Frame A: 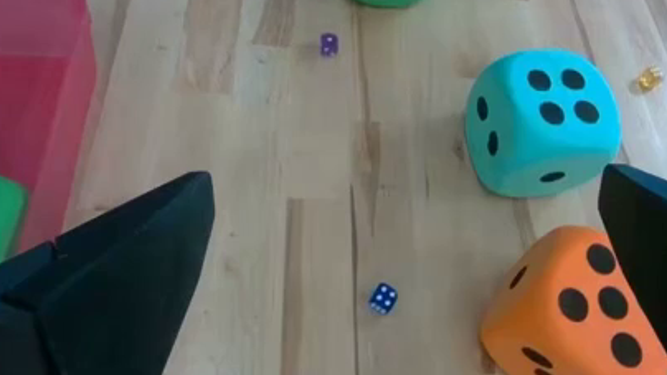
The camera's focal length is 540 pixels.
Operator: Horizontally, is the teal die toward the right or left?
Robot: Right.
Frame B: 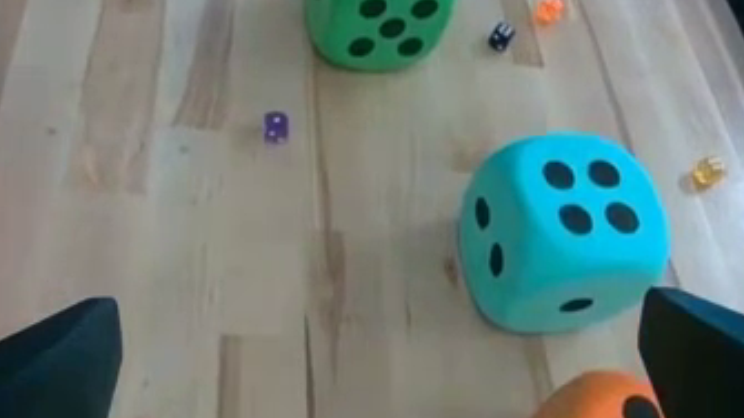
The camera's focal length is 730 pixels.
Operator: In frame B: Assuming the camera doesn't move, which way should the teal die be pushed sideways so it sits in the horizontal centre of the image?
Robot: Left.
